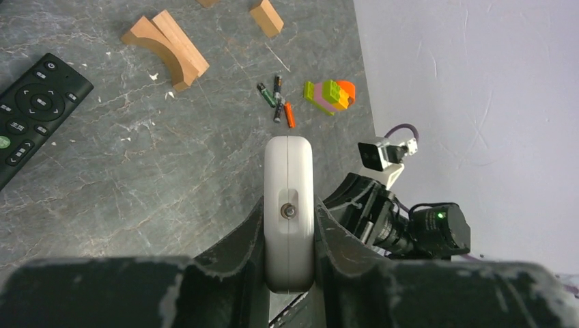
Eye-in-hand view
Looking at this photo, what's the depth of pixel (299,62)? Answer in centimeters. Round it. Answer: The depth is 54 cm.
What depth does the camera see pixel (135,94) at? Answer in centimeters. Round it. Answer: Depth: 30 cm.
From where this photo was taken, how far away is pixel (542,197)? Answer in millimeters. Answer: Pixel (542,197) sits about 654 mm away.
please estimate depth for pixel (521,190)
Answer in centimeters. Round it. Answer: It's roughly 67 cm from the lens.
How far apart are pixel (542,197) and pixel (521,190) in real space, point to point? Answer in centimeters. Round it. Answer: Just about 4 cm.
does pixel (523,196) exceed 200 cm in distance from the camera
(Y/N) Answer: N
